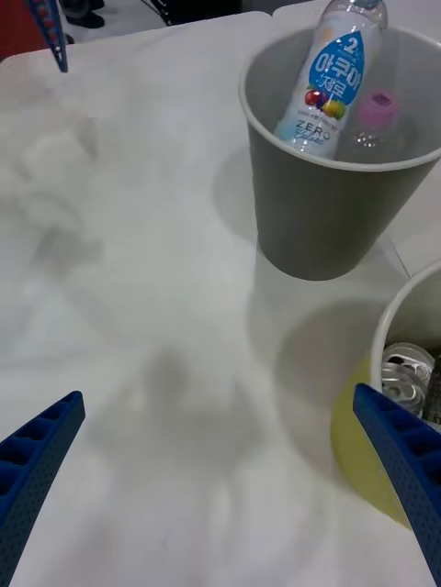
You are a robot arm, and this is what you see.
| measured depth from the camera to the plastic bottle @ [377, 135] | 0.389 metres |
